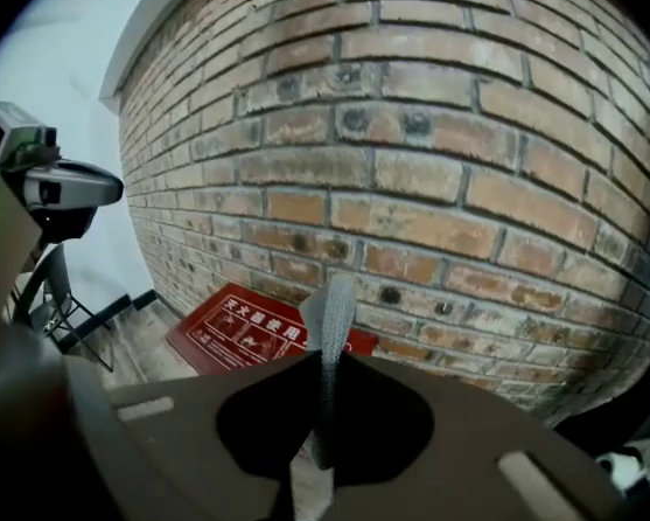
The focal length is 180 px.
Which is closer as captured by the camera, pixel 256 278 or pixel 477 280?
pixel 477 280

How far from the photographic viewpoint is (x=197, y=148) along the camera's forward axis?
320 mm

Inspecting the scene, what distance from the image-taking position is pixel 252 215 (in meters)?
0.32

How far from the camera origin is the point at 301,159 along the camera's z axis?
0.792ft

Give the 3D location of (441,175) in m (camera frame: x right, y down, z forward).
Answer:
(0.139, -0.103, 0.176)

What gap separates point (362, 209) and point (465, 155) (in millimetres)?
148

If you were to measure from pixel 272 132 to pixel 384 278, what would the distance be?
29.1 cm

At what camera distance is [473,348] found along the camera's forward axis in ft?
0.77

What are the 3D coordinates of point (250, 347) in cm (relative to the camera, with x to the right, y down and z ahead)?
(-12.5, 14.3, 26.1)

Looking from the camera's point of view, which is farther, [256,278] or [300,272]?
[256,278]

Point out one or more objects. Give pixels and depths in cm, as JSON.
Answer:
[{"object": "grey woven cloth", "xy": [330, 325], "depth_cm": 9.8}]

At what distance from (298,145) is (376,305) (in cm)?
28.4

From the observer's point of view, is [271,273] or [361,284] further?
[271,273]

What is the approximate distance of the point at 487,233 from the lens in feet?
0.57

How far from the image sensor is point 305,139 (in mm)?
227

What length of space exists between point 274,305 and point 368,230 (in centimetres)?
23.3

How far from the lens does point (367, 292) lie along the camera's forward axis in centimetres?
28.5

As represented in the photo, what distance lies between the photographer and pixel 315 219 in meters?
0.27
